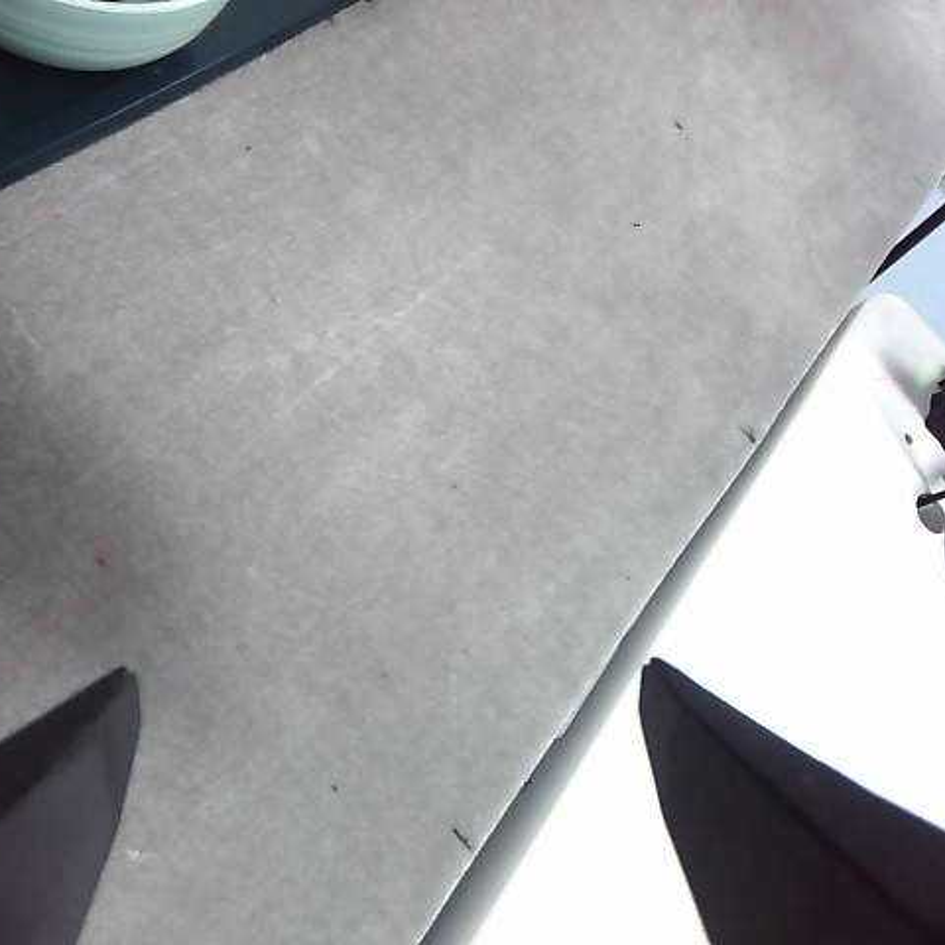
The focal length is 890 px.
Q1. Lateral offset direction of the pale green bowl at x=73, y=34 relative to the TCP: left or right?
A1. Left!

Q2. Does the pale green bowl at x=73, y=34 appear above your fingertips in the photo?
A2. Yes.

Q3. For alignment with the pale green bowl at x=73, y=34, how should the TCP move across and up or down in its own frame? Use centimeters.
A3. You'd move 9.3 cm left and 9.9 cm up.

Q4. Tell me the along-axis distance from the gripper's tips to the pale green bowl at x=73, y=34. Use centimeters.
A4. Around 18.4 cm forward.

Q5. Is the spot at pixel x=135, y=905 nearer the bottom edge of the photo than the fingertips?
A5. Yes.

